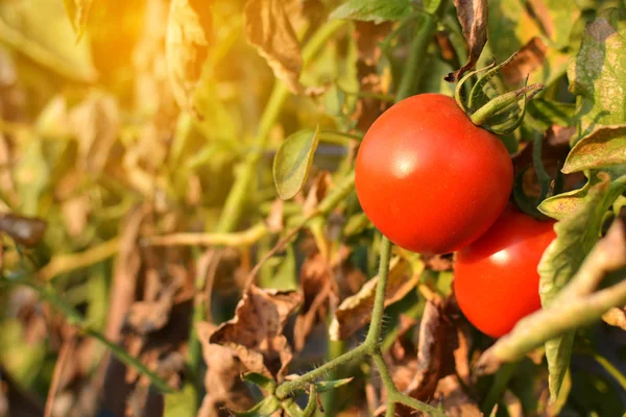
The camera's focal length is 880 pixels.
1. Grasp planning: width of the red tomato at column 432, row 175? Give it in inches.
2.3 inches
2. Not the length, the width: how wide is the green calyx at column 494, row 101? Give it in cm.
3.0 centimeters
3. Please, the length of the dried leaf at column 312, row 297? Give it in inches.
1.9 inches
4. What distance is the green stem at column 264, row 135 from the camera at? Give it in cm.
48.9 centimeters
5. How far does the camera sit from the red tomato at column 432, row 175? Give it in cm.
32.7 centimeters
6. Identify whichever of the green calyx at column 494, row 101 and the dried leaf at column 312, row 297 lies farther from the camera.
the dried leaf
